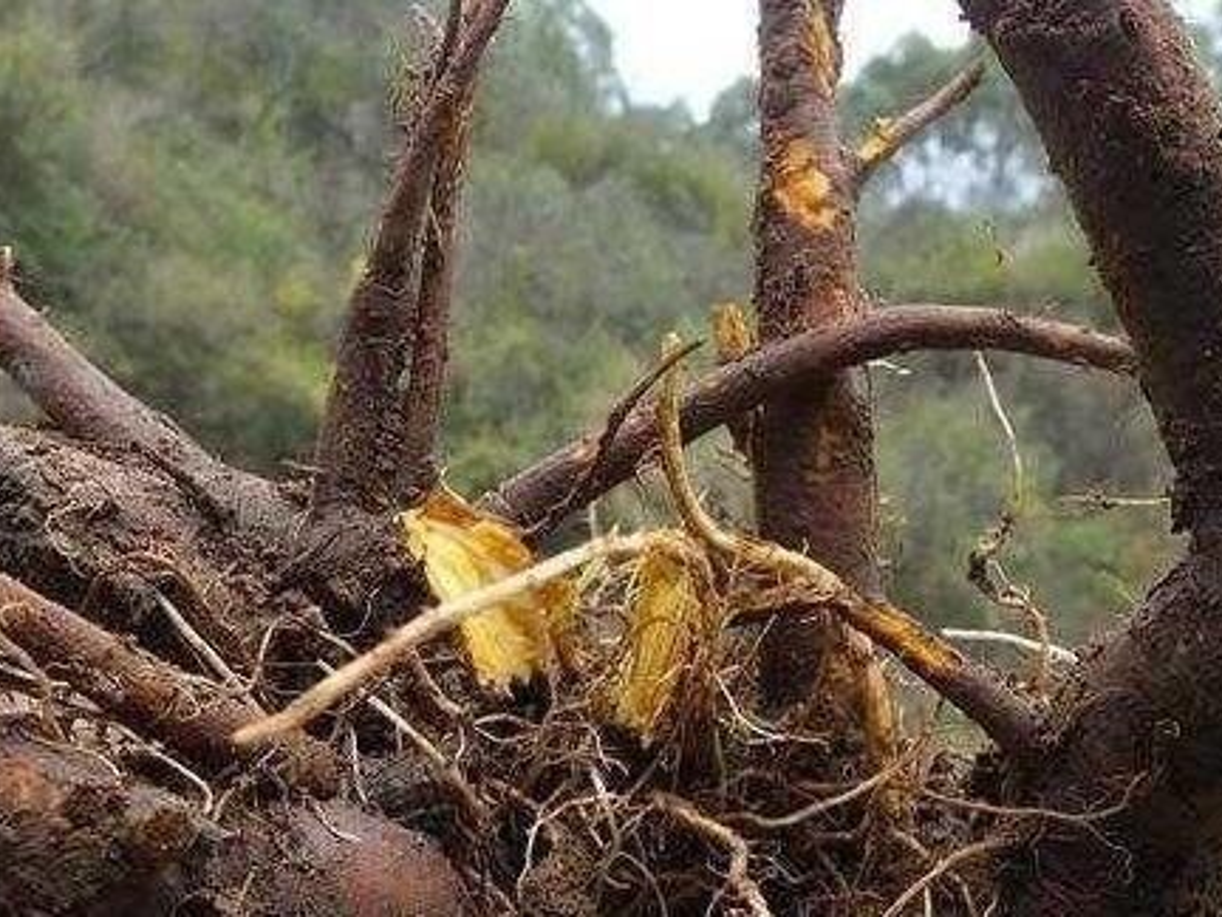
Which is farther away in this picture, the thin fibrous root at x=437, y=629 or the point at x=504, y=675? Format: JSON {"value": "point at x=504, y=675"}
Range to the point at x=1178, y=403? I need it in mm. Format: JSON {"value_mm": 771}
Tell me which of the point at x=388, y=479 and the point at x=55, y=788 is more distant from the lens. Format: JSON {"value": "point at x=388, y=479"}
